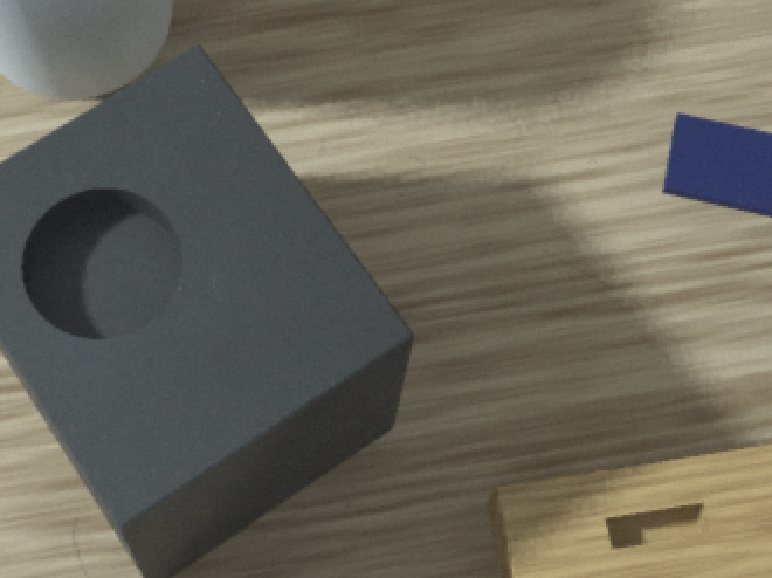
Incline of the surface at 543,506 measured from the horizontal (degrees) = 0
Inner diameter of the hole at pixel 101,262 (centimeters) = 3.1
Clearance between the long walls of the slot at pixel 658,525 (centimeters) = 0.7
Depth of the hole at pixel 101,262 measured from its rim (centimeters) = 1.0
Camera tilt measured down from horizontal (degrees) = 71
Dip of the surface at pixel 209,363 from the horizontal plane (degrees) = 0
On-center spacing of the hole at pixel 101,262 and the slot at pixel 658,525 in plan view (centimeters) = 12.1
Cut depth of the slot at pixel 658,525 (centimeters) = 0.8
